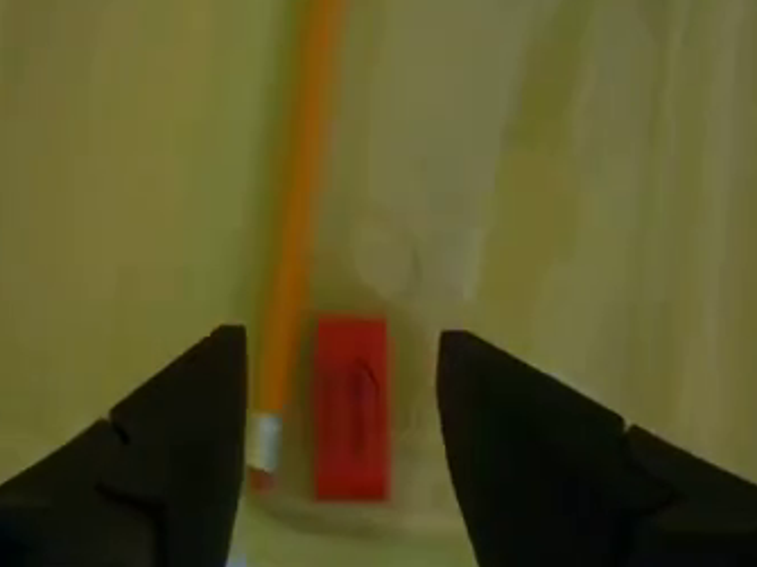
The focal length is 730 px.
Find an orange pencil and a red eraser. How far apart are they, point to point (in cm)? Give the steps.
Orange pencil: pixel (299, 170), depth: about 20.3 cm
Red eraser: pixel (349, 410), depth: about 19.1 cm
Offset in the image plane: about 6.5 cm
Depth offset = 20.3 - 19.1 = 1.2 cm
Distance = sqrt(offset in the image plane^2 + depth offset^2) = sqrt(6.5^2 + 1.2^2) = 6.6 cm
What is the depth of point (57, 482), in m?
0.062
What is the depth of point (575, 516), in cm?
6.9
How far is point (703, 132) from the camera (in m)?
0.215
